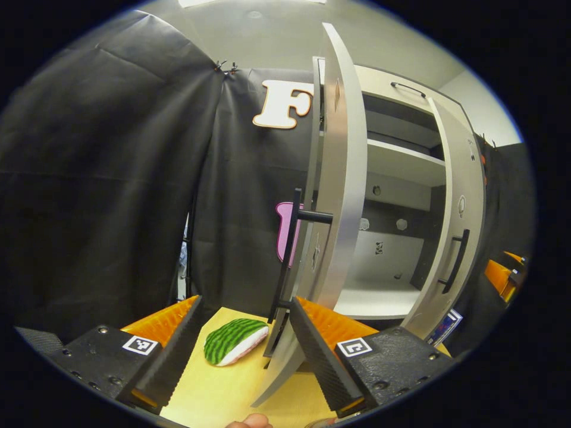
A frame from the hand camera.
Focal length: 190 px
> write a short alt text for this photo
a fisheye view of a gripper with orange-lined jaws in front of a pale cabinet with an open door, with a black sheet behind it.
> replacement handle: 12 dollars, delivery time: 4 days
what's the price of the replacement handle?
the replacement handle is 12 dollars.
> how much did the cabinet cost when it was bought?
i can't tell what the cabinet cost from a photo.
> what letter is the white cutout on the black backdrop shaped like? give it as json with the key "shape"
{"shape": "letter F"}
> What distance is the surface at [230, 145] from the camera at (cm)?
76.1 cm
